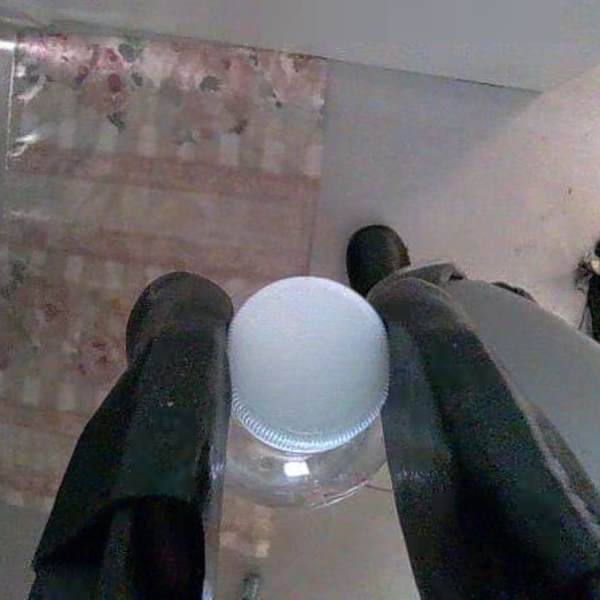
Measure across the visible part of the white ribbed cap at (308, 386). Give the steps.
Actual size ≈ 2.8 cm
Endpoints: (308, 277), (308, 452)
Size in pixels = 452 − 277 = 175 px
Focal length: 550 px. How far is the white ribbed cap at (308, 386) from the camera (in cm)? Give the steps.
Depth = focal length × actual size ÷ size in pixels = 550 × 2.8 ÷ 175 = 8.8 cm
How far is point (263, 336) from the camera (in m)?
0.088
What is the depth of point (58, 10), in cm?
59.1
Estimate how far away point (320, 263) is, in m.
0.650
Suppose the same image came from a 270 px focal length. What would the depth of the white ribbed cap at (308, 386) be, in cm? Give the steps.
Depth = focal length × actual size ÷ size in pixels = 270 × 2.8 ÷ 175 = 4.3 cm
